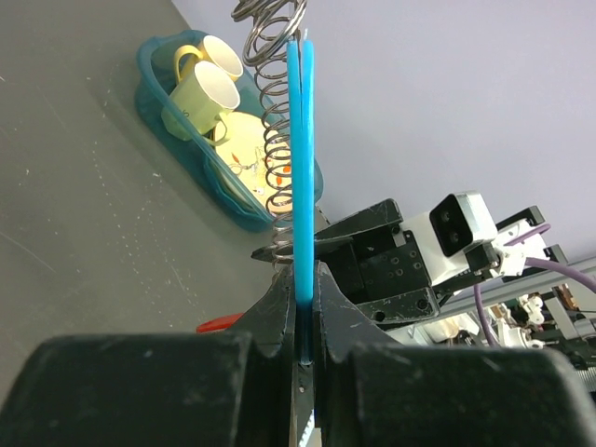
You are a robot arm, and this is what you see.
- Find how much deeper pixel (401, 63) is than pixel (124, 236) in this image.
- 23.9 centimeters
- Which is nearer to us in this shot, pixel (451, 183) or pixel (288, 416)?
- pixel (288, 416)
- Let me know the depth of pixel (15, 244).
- 36.4 centimeters
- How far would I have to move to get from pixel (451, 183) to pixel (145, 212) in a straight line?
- 59.5 centimeters
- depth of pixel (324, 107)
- 79.0 centimeters
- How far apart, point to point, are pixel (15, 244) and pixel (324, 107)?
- 60.9 centimeters
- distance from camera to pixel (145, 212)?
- 49.3 centimeters
